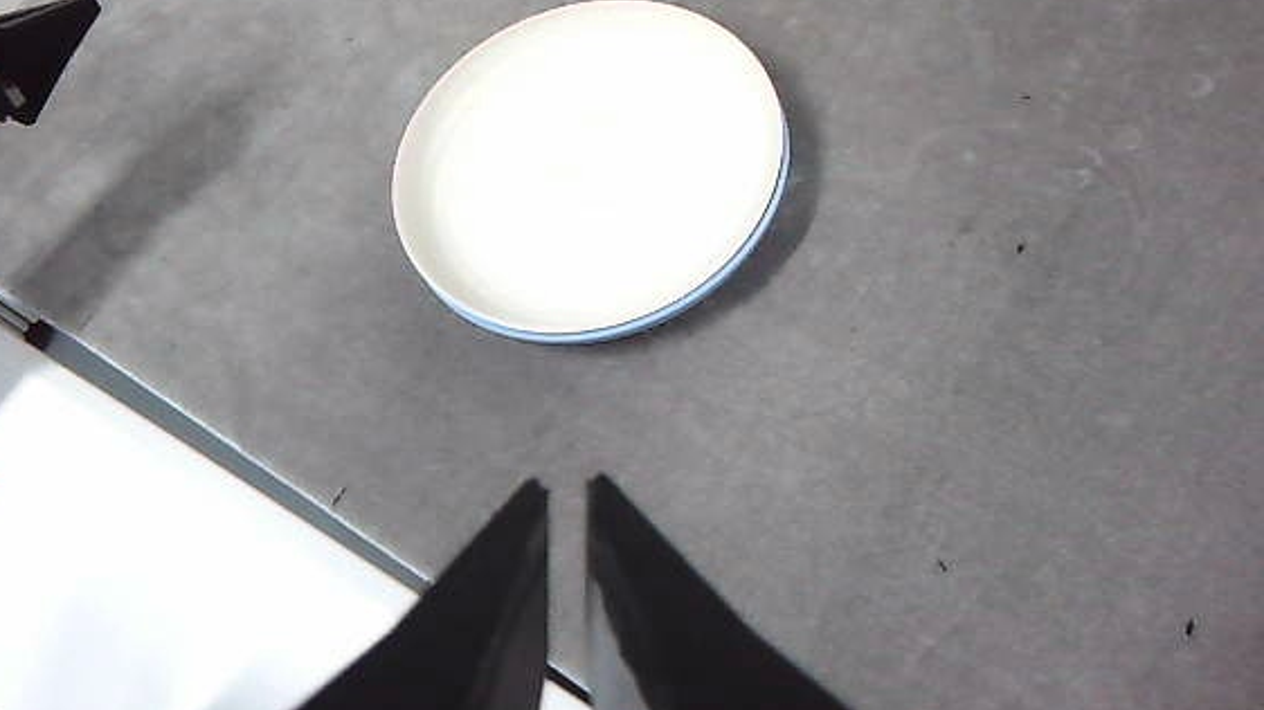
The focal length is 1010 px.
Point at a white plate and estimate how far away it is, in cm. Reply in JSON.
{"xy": [592, 169], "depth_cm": 52.8}
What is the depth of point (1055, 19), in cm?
50.7
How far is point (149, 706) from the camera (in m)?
0.448
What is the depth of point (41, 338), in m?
0.608
